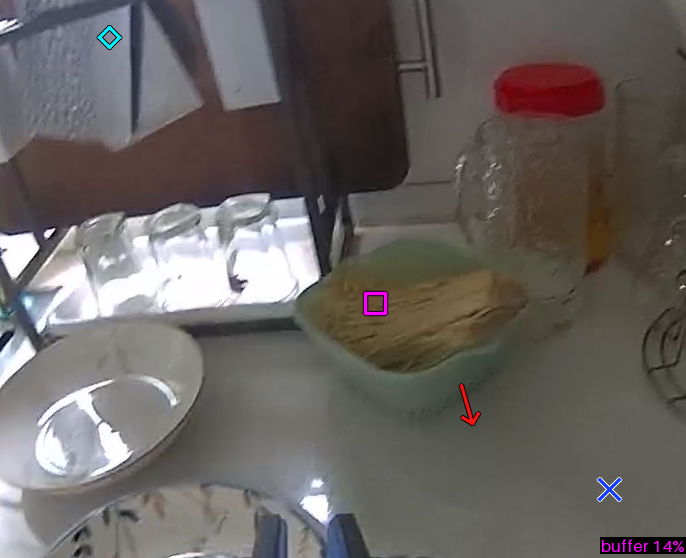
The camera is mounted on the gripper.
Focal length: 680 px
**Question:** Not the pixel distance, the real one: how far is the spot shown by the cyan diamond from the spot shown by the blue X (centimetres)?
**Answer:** 45.0 cm

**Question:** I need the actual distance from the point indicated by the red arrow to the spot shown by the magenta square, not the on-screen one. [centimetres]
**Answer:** 10.5 cm

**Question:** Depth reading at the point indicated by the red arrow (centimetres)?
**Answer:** 44.8 cm

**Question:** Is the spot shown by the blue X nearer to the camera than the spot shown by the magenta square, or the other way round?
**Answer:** the spot shown by the blue X

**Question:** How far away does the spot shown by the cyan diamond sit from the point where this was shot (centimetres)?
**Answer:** 44.8 cm

